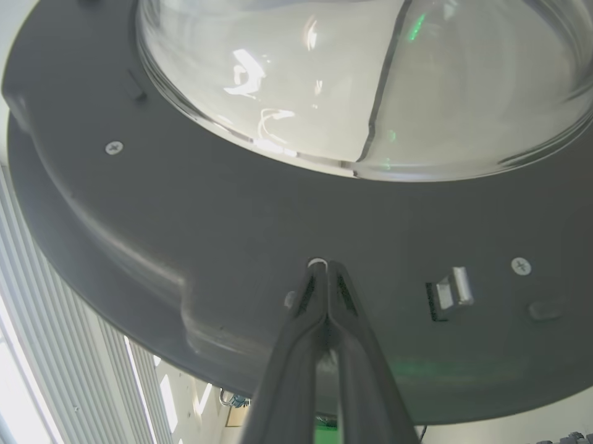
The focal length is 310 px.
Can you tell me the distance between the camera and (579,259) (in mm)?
109

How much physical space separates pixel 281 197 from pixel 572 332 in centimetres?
11.7

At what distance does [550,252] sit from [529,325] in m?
0.034

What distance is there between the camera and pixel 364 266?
0.111m

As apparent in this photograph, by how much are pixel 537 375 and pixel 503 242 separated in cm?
4.8

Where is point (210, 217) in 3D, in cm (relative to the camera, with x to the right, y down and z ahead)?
(-3.4, -0.2, 12.3)

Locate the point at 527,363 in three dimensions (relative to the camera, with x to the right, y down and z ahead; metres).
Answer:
(0.077, 0.047, 0.094)

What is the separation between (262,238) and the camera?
0.119 m

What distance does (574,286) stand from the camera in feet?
0.343

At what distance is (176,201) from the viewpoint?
0.415ft

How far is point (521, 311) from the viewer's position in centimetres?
10.1

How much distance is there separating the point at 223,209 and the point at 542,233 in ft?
0.425

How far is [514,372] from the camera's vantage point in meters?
0.094

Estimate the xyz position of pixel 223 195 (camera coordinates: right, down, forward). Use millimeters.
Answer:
(-29, -11, 126)

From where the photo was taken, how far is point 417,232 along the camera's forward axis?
0.119 meters

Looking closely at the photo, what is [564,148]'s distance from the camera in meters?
0.137
